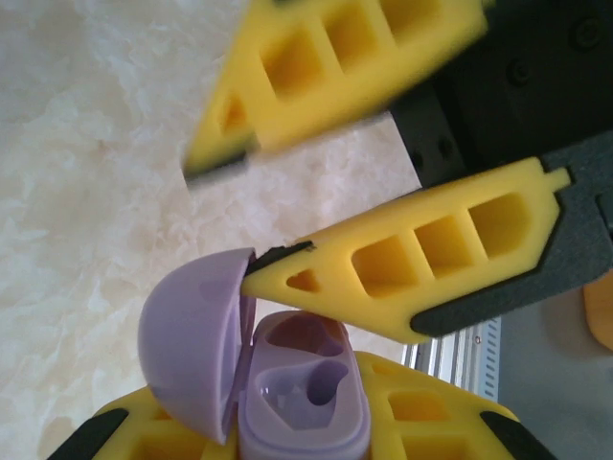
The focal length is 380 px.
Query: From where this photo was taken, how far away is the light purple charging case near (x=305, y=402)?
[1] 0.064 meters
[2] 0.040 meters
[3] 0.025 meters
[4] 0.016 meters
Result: 1
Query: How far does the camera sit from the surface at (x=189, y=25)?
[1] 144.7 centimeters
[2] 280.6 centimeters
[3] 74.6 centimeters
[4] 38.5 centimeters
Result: 4
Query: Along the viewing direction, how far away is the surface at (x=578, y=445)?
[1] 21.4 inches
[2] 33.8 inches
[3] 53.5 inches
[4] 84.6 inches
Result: 1
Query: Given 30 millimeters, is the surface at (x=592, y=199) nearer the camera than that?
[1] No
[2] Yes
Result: 1
